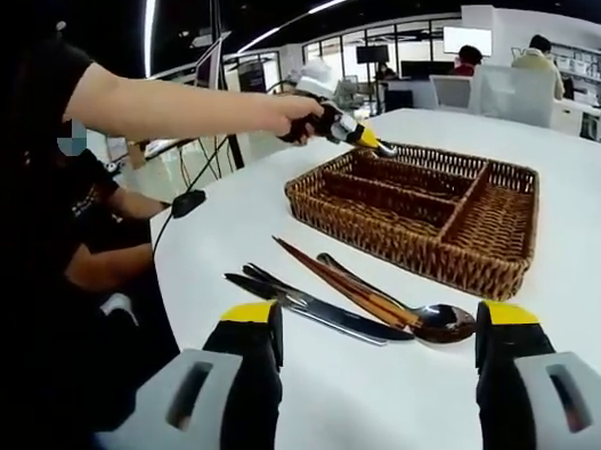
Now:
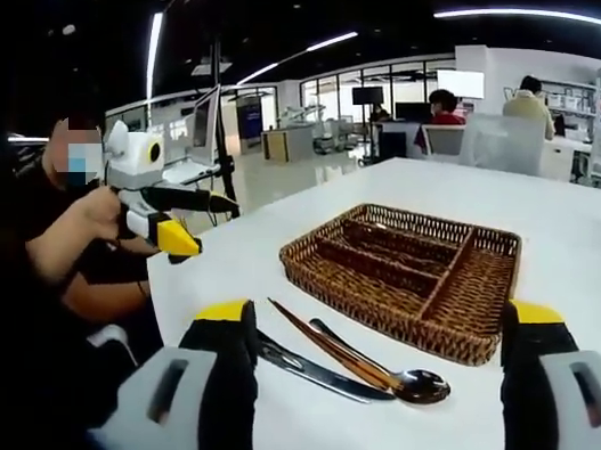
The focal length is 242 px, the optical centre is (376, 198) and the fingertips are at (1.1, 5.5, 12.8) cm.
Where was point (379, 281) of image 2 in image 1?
[392, 213]
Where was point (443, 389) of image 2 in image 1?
[467, 324]
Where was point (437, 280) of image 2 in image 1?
[454, 206]
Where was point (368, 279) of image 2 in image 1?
[380, 211]
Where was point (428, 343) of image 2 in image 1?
[448, 273]
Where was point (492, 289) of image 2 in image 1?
[511, 223]
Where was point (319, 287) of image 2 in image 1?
[327, 219]
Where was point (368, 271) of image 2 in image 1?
[380, 203]
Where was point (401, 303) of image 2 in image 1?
[417, 233]
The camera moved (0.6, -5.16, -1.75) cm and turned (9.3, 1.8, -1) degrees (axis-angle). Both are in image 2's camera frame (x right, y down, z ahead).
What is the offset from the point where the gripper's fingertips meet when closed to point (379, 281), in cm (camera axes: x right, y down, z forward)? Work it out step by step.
Same point in image 1: (392, 213)
Lens distortion: too large to triangulate
Estimated depth ≈ 36.3 cm
Right of the camera ≈ 0.4 cm
Down from the camera ≈ 13.2 cm
From the fingertips = (right, down, depth) − fingertips = (0.4, 13.2, 36.3) − (1.1, 5.5, 12.8) = (-0.7, 7.7, 23.5) cm
Between the fingers? no
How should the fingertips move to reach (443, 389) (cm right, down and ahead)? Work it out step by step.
Same point in image 1: (467, 324)
Lens distortion: too large to triangulate
Estimated depth ≈ 17.1 cm
Right of the camera ≈ 6.4 cm
Down from the camera ≈ 18.4 cm
From the fingertips = (right, down, depth) − fingertips = (6.4, 18.4, 17.1) − (1.1, 5.5, 12.8) = (5.3, 12.9, 4.3) cm
Between the fingers? no
